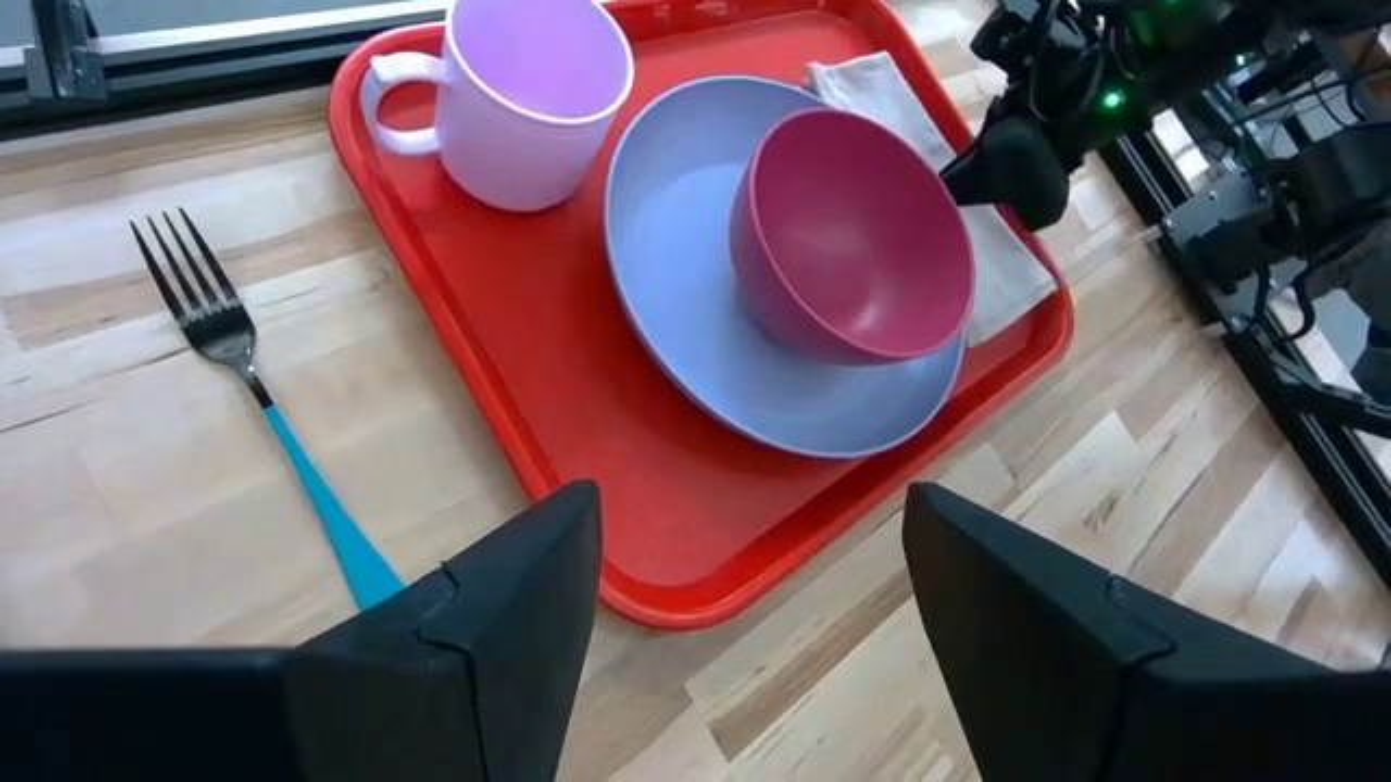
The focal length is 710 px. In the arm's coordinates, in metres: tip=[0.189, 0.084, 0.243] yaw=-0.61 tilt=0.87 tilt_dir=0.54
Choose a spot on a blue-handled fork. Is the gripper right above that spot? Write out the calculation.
Blue-handled fork: pixel (209, 313)
Where the gripper would land: (481, 650)
Offset right in the picture ≈ -0.138 m
Offset up in the picture ≈ 0.137 m
Picture right, in the arm's axes = (cos(yaw), sin(yaw)) = (cos(-0.61), sin(-0.61)) = (0.820, -0.573)
Picture up, in the arm's axes = (-sin(yaw), cos(yaw)) = (0.573, 0.820)
Move = offset right × picture right + offset up × picture up = -0.138 × (0.820, -0.573) + 0.137 × (0.573, 0.820) = (-0.035, 0.191) m
New position = tip + move = (0.189, 0.084) + (-0.035, 0.191) = (0.154, 0.275) m
Distance to move = √((-0.035)² + 0.191²) = 0.194 m
Lined up (within 0.02 m)? 0.194 ≥ 0.02, so no
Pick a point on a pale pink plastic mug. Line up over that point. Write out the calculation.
Pale pink plastic mug: pixel (529, 72)
Where the gripper would land: (481, 650)
Offset right in the picture ≈ -0.022 m (measured in the arm's xy plane; from this camera angle, the point appears right of the landing spot)
Offset up in the picture ≈ 0.282 m
Picture right, in the arm's axes = (cos(yaw), sin(yaw)) = (cos(-0.61), sin(-0.61)) = (0.820, -0.573)
Picture up, in the arm's axes = (-sin(yaw), cos(yaw)) = (0.573, 0.820)
Move = offset right × picture right + offset up × picture up = -0.022 × (0.820, -0.573) + 0.282 × (0.573, 0.820) = (0.144, 0.244) m
New position = tip + move = (0.189, 0.084) + (0.144, 0.244) = (0.333, 0.328) m
Distance to move = √(0.144² + 0.244²) = 0.283 m
Lined up before moving (within 0.02 m)? 0.283 ≥ 0.02, so no
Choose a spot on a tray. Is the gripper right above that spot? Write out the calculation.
Tray: pixel (727, 509)
Where the gripper would land: (481, 650)
Offset right in the picture ≈ 0.122 m
Offset up in the picture ≈ 0.078 m
Picture right, in the arm's axes = (cos(yaw), sin(yaw)) = (cos(-0.61), sin(-0.61)) = (0.820, -0.573)
Picture up, in the arm's axes = (-sin(yaw), cos(yaw)) = (0.573, 0.820)
Move = offset right × picture right + offset up × picture up = 0.122 × (0.820, -0.573) + 0.078 × (0.573, 0.820) = (0.145, -0.006) m
New position = tip + move = (0.189, 0.084) + (0.145, -0.006) = (0.334, 0.078) m
Distance to move = √(0.145² + (-0.006)²) = 0.145 m
Lined up (within 0.02 m)? 0.145 ≥ 0.02, so no
